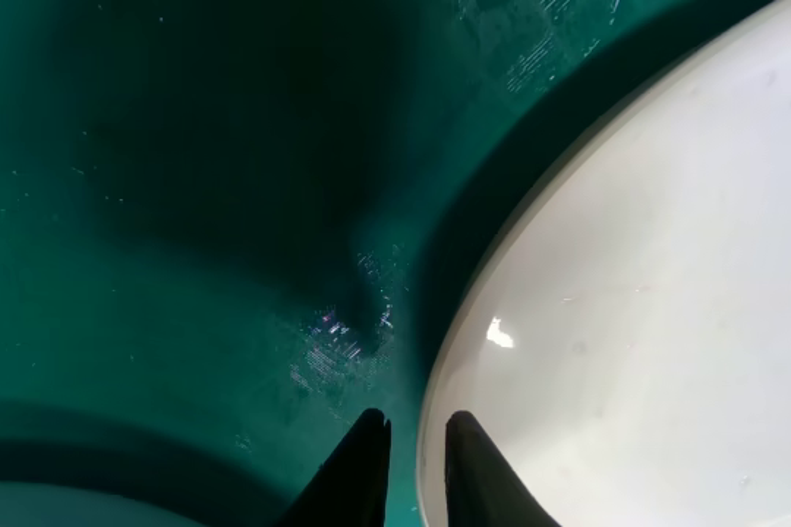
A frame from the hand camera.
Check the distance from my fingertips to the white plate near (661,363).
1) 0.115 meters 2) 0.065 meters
2) 0.065 meters
